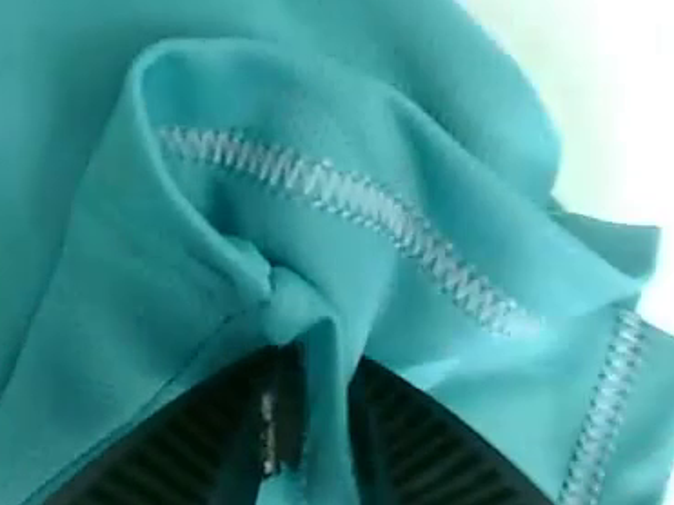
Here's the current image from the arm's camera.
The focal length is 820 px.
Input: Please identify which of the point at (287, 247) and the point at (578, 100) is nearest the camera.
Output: point at (287, 247)
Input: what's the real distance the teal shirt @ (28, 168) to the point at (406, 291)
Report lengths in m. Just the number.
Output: 0.074
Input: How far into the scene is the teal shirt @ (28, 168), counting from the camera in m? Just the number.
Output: 0.155
